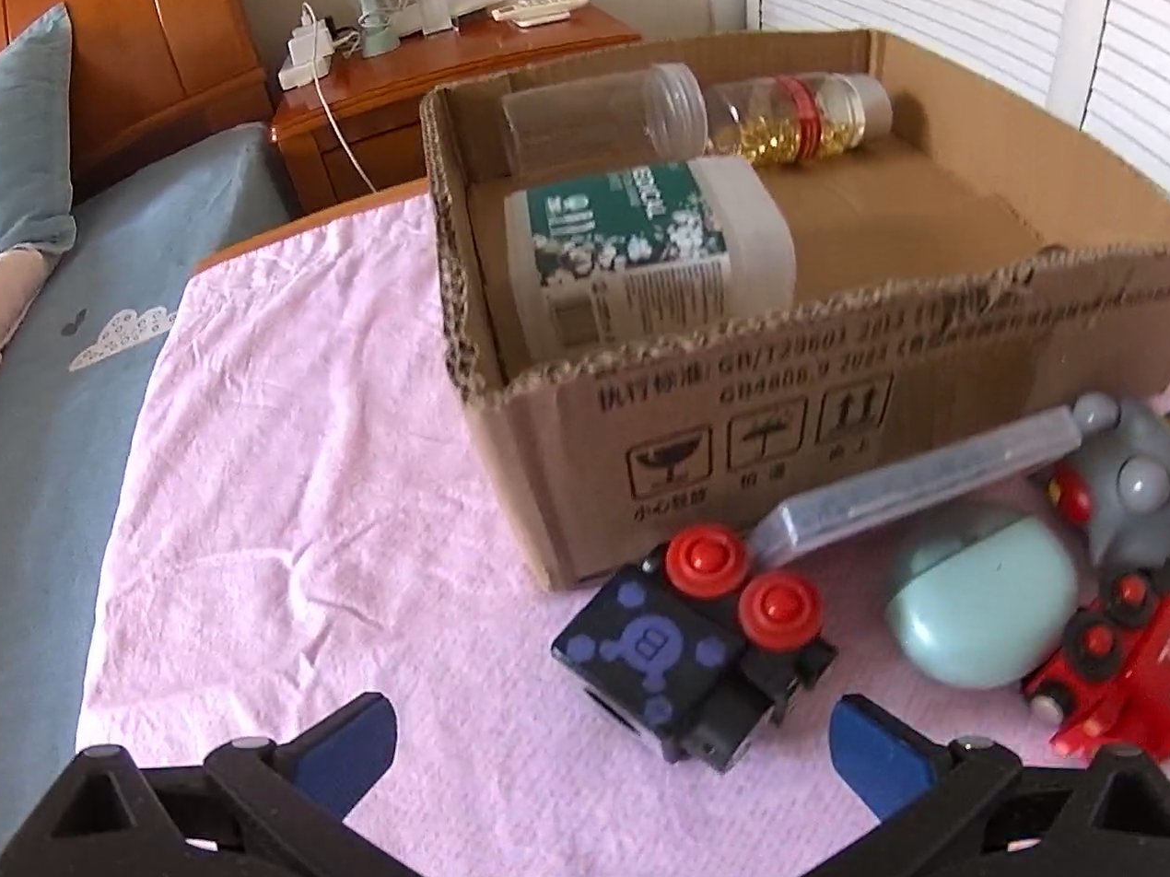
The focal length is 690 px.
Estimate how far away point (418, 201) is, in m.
0.33
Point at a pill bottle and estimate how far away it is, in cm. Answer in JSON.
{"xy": [649, 249], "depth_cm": 18.3}
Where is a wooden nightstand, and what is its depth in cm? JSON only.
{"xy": [372, 95], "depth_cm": 66.3}
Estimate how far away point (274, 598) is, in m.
0.20
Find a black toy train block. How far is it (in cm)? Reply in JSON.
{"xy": [695, 652], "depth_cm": 14.9}
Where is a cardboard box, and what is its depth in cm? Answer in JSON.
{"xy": [889, 353], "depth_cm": 14.6}
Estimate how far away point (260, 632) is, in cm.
19.4
